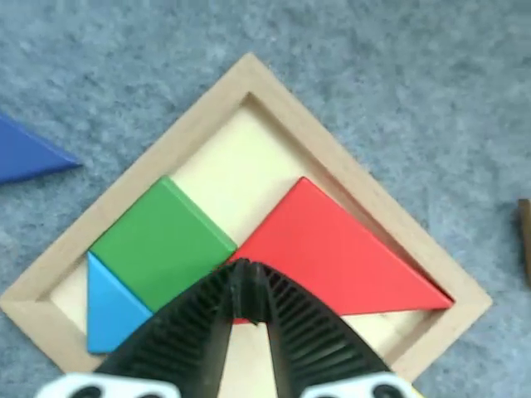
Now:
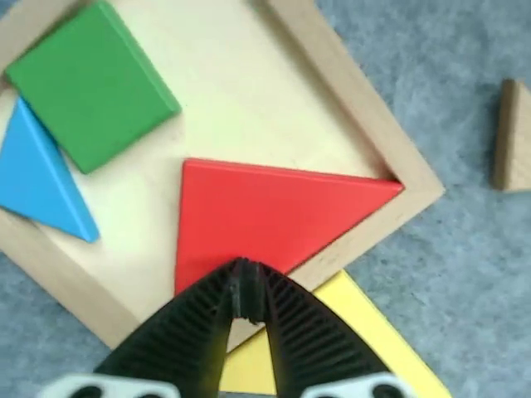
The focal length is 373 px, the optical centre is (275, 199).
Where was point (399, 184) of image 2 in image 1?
[449, 298]
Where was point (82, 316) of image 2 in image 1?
out of view
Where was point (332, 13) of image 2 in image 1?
[366, 161]
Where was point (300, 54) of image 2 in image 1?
[346, 196]
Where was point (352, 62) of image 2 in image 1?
[390, 200]
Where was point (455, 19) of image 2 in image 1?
[467, 157]
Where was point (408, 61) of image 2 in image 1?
[435, 193]
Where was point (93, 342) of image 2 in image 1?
out of view
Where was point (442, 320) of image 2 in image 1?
out of view
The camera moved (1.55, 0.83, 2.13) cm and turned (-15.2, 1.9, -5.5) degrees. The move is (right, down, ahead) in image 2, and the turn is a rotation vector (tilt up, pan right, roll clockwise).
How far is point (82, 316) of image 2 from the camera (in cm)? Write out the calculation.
In image 1: out of view, so can't triangulate
Estimated depth ~ 12.6 cm
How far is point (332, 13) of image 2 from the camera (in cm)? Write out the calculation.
In image 1: (366, 161)
Lens distortion: small
With the camera's turn undone = (366, 161) rotated by (15.2, -1.9, 5.5) degrees = (366, 66)
Shift in y = 66 - 13 = 53 px
Pixels from centre = 66 - 199 = -133 px
Depth = (focal length * move down - pixels from centre * move ahead) / shift = (373 * 0.83 - (-133) * 2.13) / 53 = (309.59 - (-283.29)) / 53 = 592.88 / 53 = 11.2 cm
